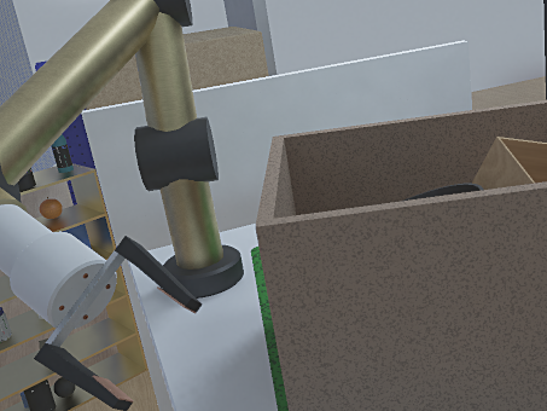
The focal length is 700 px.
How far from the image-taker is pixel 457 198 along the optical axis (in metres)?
0.55

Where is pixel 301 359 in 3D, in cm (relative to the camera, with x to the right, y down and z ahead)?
(2.4, 13.2, 60.0)

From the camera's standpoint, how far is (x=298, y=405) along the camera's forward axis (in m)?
0.61

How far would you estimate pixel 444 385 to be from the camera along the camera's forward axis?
603mm

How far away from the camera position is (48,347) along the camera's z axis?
63.6cm

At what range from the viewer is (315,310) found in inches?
22.97

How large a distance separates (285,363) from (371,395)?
0.270ft

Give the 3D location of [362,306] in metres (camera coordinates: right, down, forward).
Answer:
(0.075, 0.084, 0.580)

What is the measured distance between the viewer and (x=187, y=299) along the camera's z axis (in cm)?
60.9

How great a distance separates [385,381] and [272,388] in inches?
6.66

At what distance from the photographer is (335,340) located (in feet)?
1.94

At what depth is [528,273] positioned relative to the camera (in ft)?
1.85

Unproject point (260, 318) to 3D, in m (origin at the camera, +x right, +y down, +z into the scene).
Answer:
(-0.016, 0.142, 0.887)

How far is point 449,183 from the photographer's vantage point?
2.750 ft
